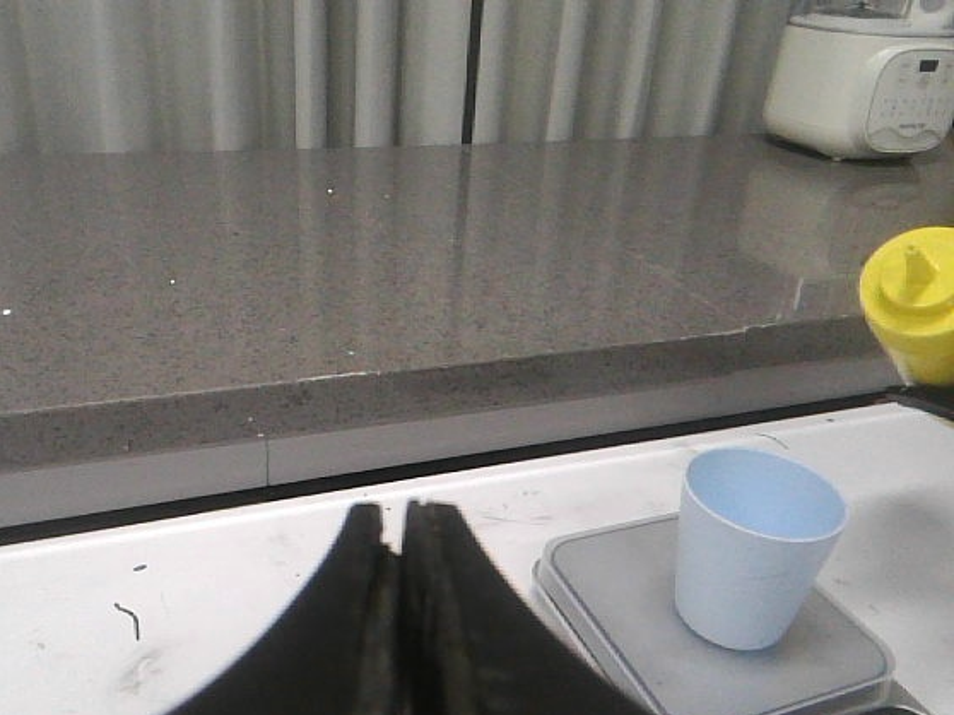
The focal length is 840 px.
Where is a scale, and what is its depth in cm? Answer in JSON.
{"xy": [811, 710], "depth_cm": 40.9}
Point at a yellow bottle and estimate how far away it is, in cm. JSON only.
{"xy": [906, 283], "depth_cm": 41.9}
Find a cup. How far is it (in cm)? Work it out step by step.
Location: (736, 589)
Endpoints: (697, 634), (786, 456)
Span in the image = √((786 − 697)² + (634 − 456)²) = 199 px
True span ≈ 10.3 cm
Distance = focal length × true span / span in the image = 840 × 10.3 / 199 = 43.5 cm
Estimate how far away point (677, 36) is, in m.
1.27
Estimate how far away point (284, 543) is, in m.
0.56
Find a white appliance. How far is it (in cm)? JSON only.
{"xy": [860, 86], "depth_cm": 110.3}
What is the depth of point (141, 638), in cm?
47.7
